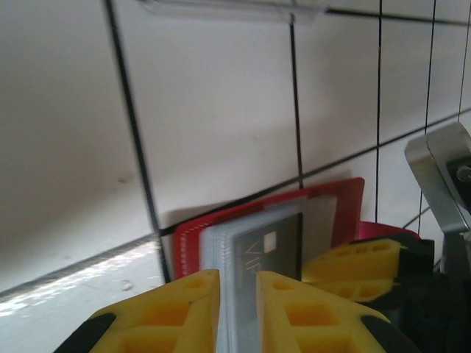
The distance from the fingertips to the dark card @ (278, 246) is 8 cm.
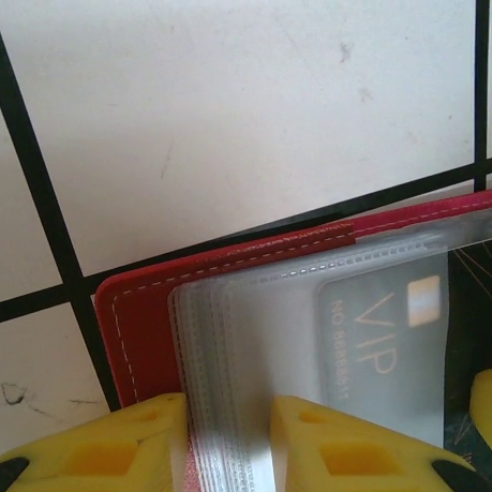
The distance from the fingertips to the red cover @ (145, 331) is 3 cm.
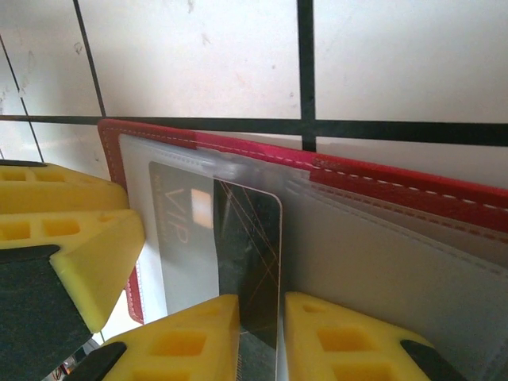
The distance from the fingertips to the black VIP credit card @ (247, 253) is 2 cm.
